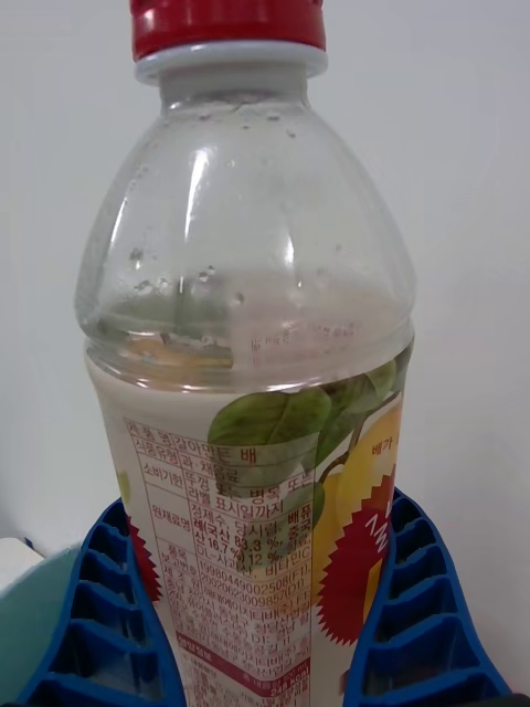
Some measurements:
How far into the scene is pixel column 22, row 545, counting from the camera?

Approximately 27.2 in

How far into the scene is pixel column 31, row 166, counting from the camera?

Approximately 17.6 in

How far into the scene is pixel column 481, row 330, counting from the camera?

Approximately 9.8 in

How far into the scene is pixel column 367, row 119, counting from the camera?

Approximately 10.0 in

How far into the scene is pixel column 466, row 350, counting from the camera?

Approximately 10.0 in

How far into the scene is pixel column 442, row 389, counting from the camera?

Approximately 10.5 in

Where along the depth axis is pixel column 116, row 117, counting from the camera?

Approximately 14.3 in

